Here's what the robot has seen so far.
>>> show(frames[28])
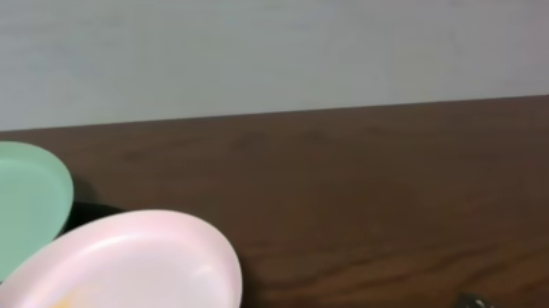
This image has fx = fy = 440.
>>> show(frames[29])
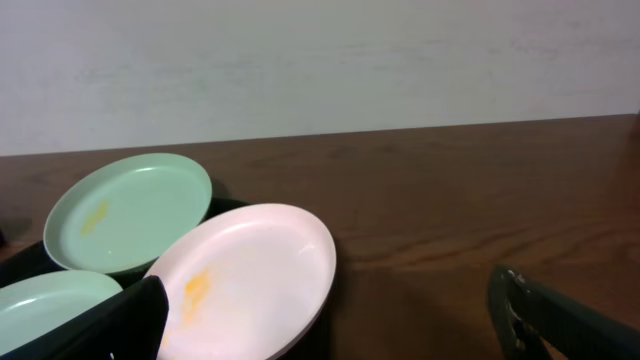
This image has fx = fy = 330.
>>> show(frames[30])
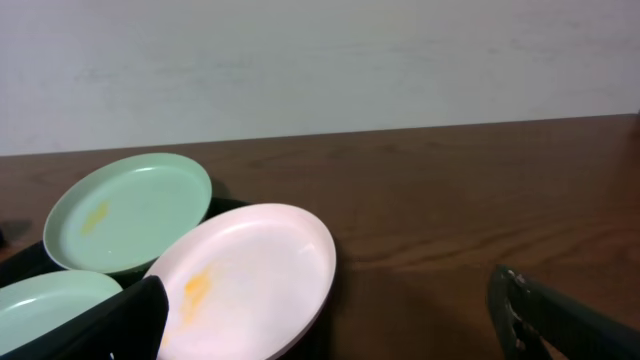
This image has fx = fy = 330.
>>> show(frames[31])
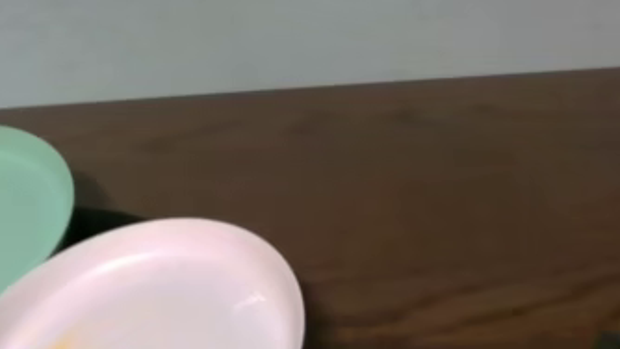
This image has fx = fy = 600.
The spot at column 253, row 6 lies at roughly 56.1cm from the camera.
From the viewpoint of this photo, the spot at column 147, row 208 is 44.2cm away.
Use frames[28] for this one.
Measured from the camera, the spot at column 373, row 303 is 32.0cm away.
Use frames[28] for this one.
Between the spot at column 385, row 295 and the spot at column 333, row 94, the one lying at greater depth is the spot at column 333, row 94.
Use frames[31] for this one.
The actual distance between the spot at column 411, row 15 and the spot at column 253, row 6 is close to 14.9cm.
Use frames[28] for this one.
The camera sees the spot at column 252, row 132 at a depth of 57.0cm.
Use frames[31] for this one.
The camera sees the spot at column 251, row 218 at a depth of 42.7cm.
